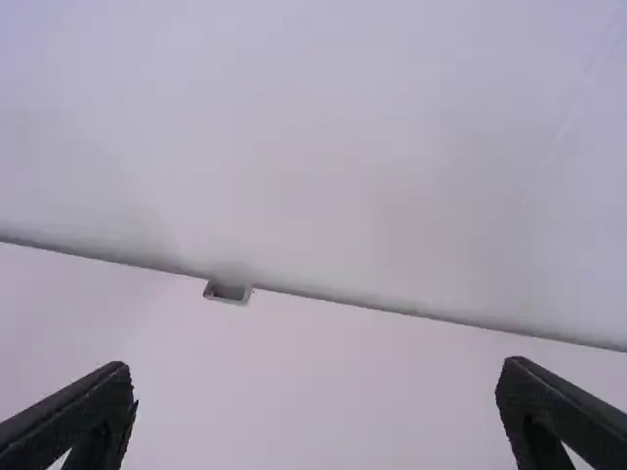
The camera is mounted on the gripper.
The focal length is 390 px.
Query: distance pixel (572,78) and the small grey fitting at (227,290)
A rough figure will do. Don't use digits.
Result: Forty-six centimetres.
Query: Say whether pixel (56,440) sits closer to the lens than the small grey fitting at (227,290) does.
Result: Yes.
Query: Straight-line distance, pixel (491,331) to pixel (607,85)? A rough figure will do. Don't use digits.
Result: Thirty-two centimetres.
